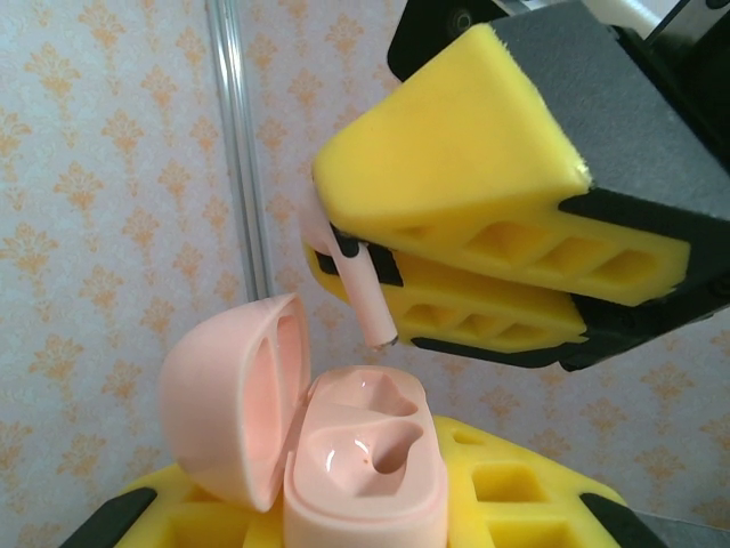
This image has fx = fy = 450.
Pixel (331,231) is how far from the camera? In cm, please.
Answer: 7.5 cm
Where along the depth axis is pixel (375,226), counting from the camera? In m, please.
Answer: 0.069 m
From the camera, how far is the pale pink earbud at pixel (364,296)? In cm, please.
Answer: 7.6 cm
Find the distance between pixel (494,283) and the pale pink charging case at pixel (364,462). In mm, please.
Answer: 47 mm
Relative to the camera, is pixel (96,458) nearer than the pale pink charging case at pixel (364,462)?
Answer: No
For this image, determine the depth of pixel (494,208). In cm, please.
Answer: 6.4 cm
